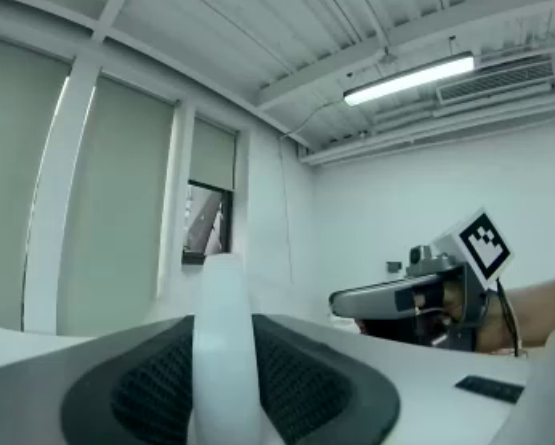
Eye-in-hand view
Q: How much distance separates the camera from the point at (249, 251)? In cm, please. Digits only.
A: 240
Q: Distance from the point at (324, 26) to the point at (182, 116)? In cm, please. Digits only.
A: 140
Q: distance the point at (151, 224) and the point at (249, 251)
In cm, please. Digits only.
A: 101
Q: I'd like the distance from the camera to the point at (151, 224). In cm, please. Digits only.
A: 174
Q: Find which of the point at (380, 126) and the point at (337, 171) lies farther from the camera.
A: point at (337, 171)
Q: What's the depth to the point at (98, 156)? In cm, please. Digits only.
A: 139
